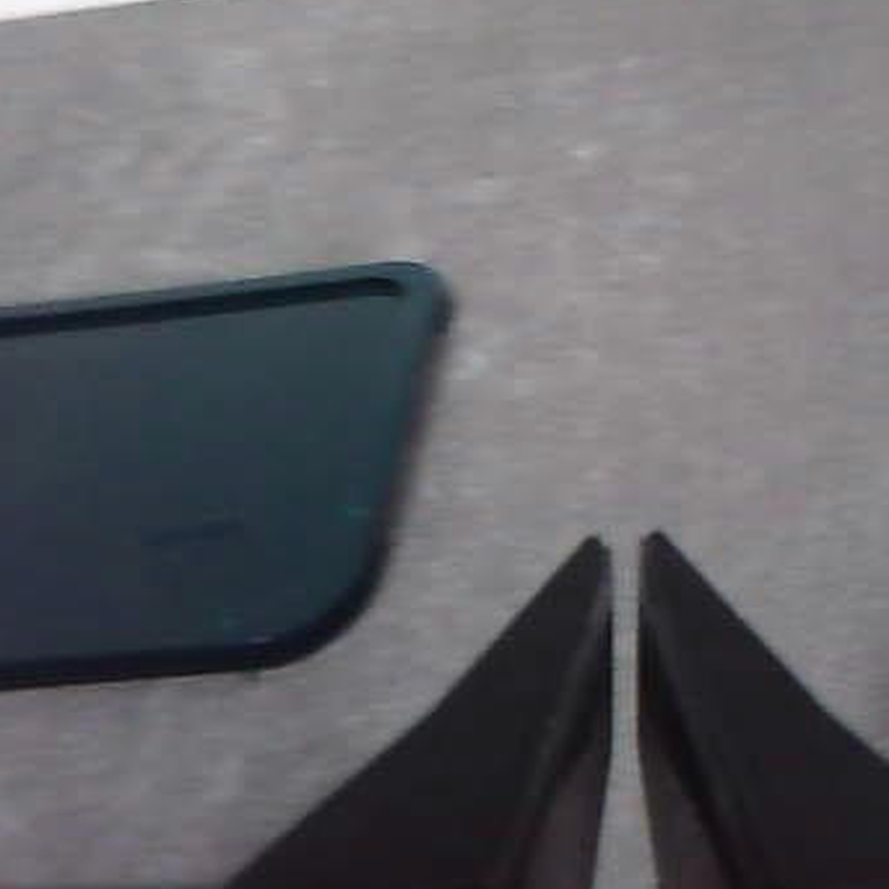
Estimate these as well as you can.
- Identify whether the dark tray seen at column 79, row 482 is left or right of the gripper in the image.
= left
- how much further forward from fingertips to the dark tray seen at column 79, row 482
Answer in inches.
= 7.4
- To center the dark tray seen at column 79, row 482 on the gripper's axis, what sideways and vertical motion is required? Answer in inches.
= 6.0 to the left, 3.9 down
